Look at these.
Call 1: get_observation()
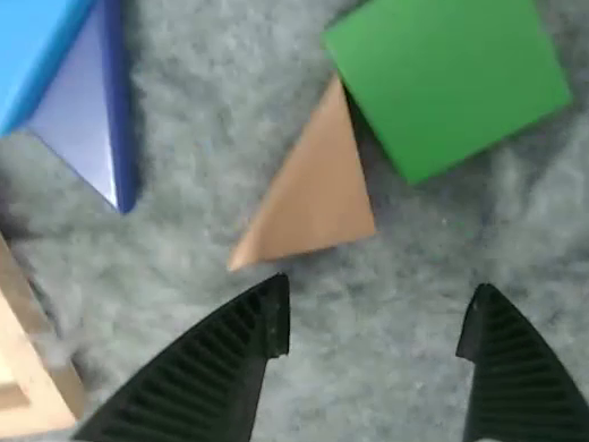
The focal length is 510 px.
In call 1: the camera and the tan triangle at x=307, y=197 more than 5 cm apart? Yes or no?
yes
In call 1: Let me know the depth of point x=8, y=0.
around 9.0 cm
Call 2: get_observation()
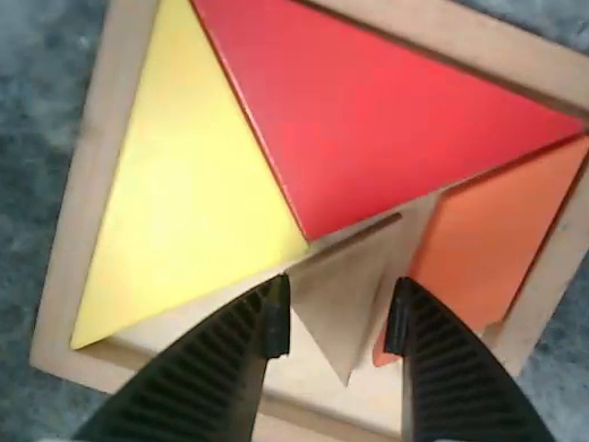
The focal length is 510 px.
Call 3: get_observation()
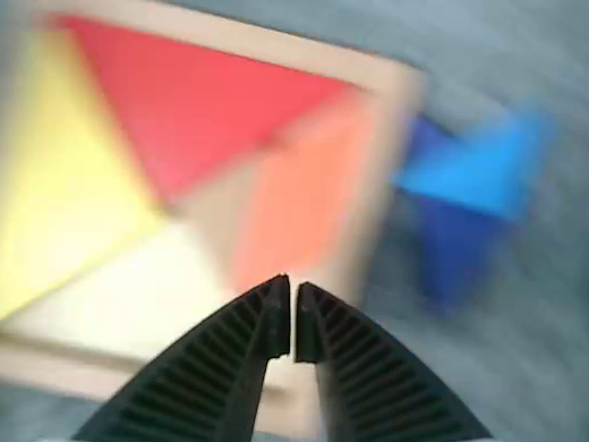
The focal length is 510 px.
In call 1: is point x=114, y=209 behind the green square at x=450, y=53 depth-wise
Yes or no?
yes
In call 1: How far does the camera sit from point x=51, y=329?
around 13.7 cm
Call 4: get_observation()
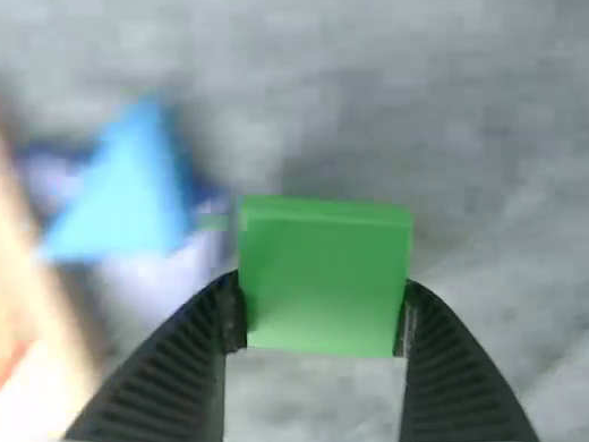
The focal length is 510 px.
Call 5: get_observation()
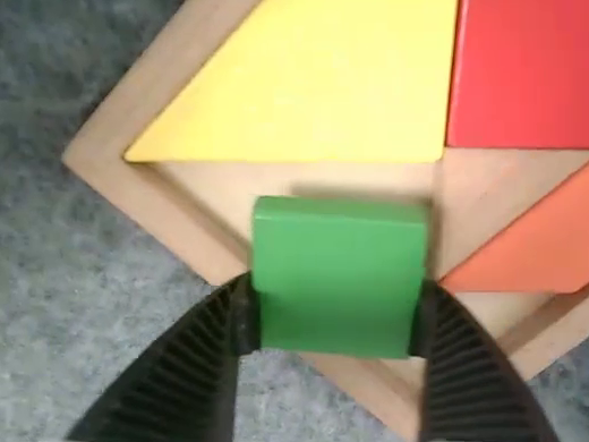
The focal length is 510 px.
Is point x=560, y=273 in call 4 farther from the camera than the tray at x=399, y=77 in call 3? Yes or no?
no
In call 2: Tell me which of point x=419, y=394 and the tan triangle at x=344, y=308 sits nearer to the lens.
point x=419, y=394
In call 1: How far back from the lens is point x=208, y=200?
around 12.0 cm
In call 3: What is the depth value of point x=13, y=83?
around 15.9 cm
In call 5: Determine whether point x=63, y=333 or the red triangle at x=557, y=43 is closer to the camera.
the red triangle at x=557, y=43
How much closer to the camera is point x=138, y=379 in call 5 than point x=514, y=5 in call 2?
2.1 cm
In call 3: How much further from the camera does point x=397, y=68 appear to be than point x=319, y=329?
around 4.4 cm
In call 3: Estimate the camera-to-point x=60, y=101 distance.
around 15.9 cm
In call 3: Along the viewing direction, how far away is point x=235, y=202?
around 15.7 cm
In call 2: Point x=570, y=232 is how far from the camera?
around 11.7 cm
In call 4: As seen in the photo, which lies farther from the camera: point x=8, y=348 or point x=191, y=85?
point x=8, y=348
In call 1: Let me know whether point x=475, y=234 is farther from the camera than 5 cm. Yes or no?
yes
